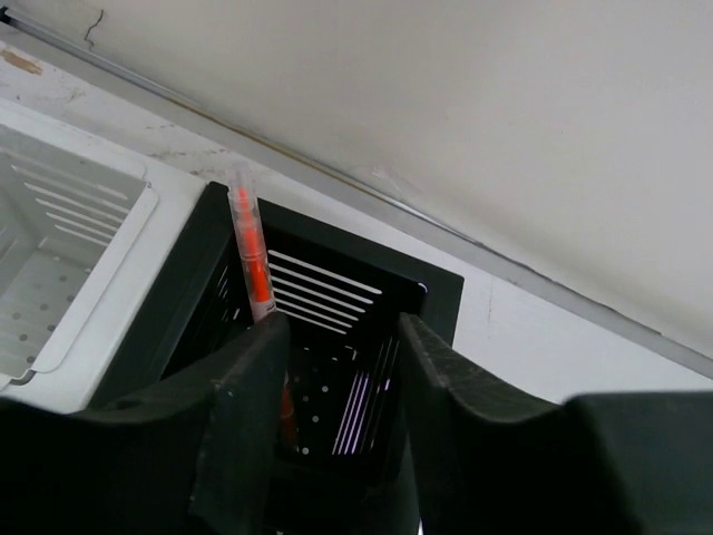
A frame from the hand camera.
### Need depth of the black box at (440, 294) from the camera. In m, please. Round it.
Approx. 0.17m

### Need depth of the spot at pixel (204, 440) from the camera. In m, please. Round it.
Approx. 0.07m

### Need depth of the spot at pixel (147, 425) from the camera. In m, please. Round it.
Approx. 0.05m

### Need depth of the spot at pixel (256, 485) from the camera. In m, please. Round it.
Approx. 0.11m

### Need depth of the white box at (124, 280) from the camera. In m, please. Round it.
Approx. 0.14m

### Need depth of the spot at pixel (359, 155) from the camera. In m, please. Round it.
Approx. 0.33m

